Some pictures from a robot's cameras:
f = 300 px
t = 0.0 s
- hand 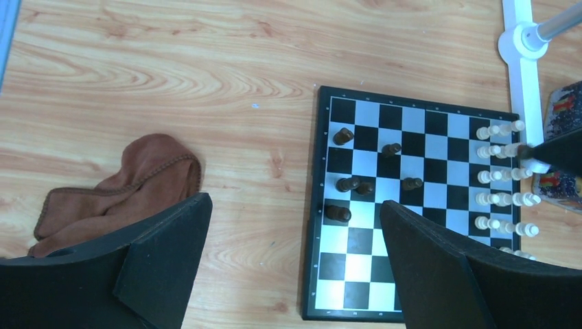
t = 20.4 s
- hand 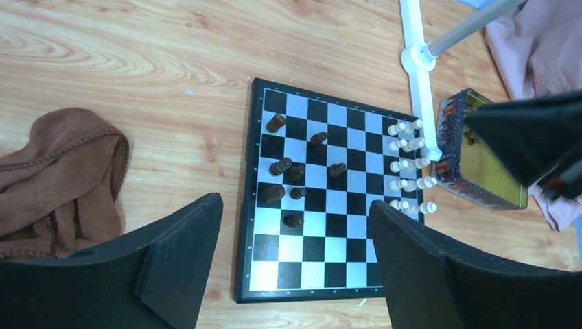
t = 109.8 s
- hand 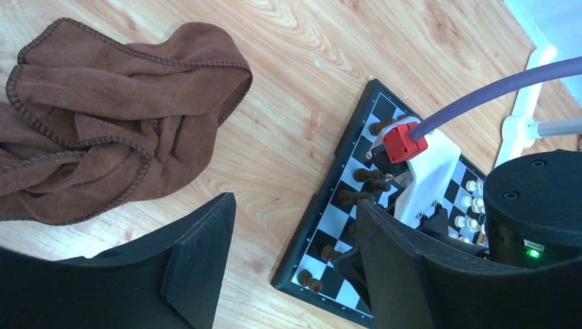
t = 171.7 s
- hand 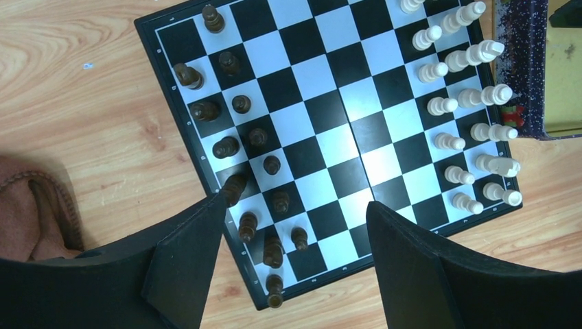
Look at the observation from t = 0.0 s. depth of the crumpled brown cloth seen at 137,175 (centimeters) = 30.6
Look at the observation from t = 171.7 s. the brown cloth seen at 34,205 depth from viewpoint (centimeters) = 24.1
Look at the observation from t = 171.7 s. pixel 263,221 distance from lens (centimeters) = 27.3
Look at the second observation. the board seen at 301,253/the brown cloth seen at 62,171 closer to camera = brown cloth
